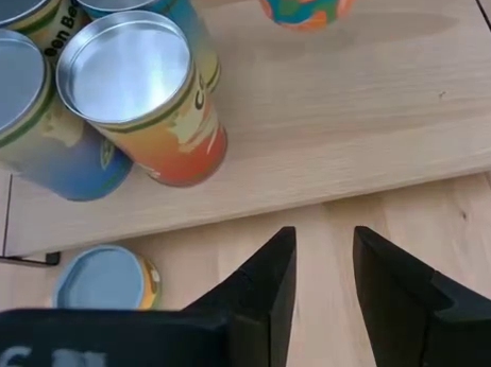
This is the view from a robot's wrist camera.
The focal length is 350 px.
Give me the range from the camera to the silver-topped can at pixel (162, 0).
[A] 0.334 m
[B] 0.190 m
[B] 0.190 m
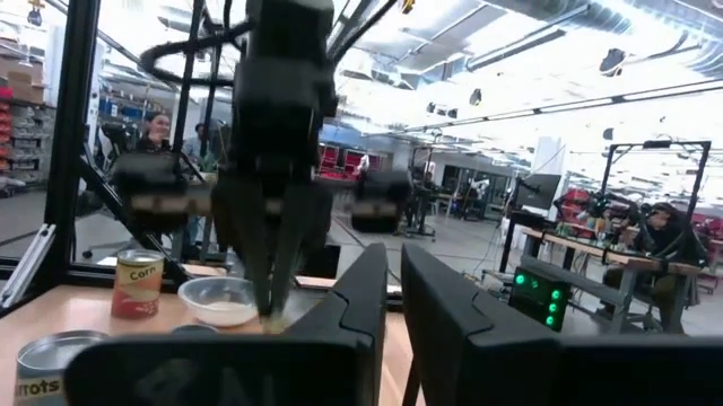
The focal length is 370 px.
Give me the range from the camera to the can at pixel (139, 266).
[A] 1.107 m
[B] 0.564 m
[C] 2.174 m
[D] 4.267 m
[B] 0.564 m
